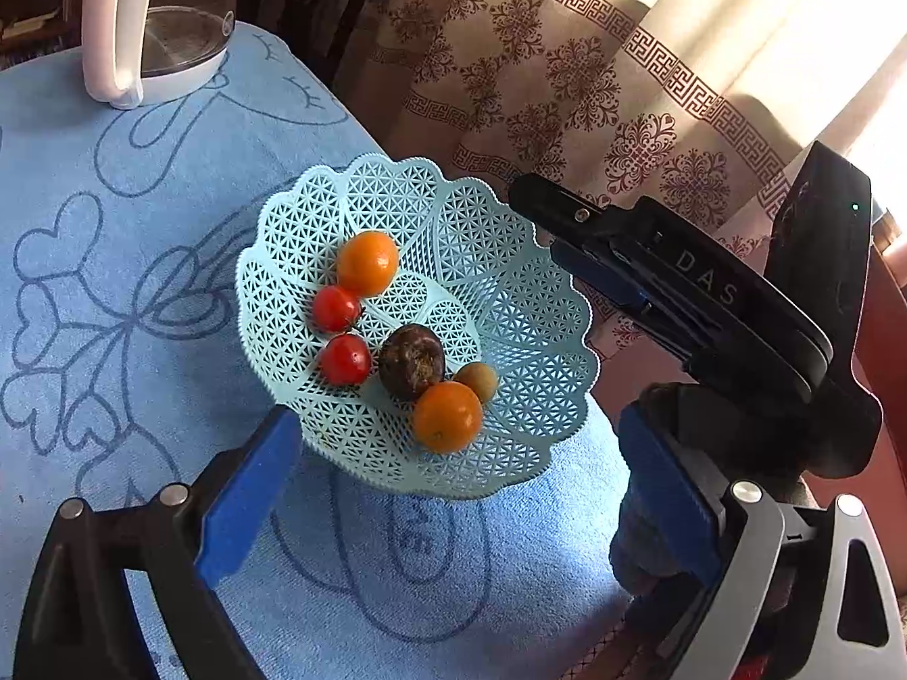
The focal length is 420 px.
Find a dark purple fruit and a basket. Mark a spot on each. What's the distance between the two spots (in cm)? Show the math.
Dark purple fruit: pixel (411, 361), depth: about 22.1 cm
Basket: pixel (518, 358), depth: about 27.6 cm
Difference in the image plane: about 6.6 cm
Depth difference = 27.6 - 22.1 = 5.5 cm
Straight-line distance = sqrt(difference in the image plane^2 + depth difference^2) = sqrt(6.6^2 + 5.5^2) = 8.6 cm
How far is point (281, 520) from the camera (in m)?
0.167
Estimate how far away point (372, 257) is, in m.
0.241
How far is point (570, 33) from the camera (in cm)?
60.9
